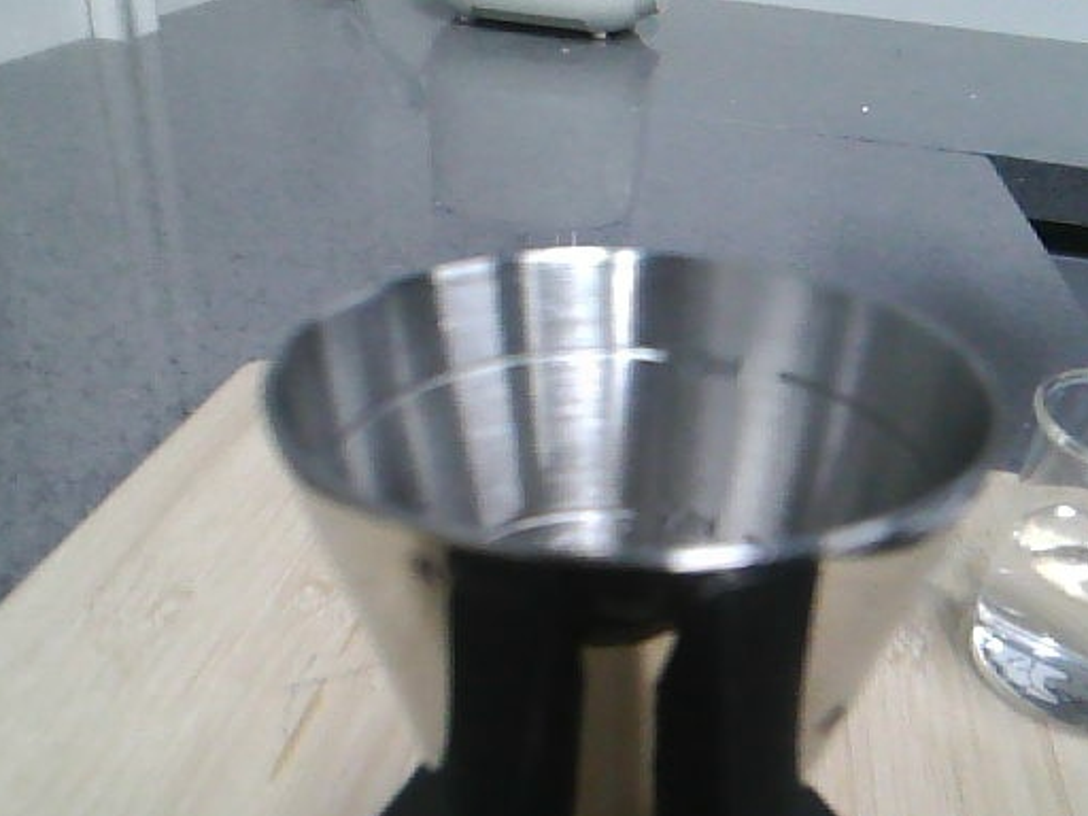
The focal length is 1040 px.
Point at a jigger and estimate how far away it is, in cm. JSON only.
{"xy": [636, 498], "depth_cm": 12.1}
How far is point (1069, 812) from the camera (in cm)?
20.0
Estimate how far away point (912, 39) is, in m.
1.076
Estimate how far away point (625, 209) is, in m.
0.538
